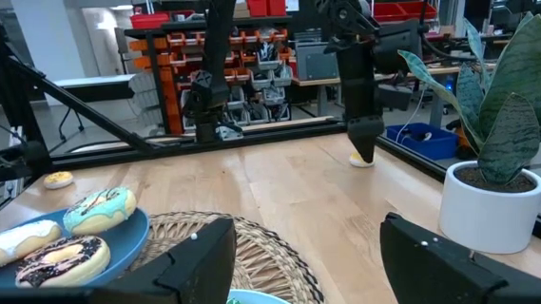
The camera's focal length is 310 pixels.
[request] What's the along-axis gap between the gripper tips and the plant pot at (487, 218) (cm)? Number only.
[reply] 19.5
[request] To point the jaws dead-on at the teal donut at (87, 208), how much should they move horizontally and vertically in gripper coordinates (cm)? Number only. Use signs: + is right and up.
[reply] -23.5, -10.8
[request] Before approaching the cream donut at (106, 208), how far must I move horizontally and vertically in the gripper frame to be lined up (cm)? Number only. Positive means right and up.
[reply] -21.3, -10.8
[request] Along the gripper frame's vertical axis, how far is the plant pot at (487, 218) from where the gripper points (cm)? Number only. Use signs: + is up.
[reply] -10.4
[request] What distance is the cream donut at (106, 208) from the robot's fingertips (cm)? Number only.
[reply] 32.8
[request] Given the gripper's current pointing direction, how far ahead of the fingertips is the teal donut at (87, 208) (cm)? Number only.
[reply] 22.4
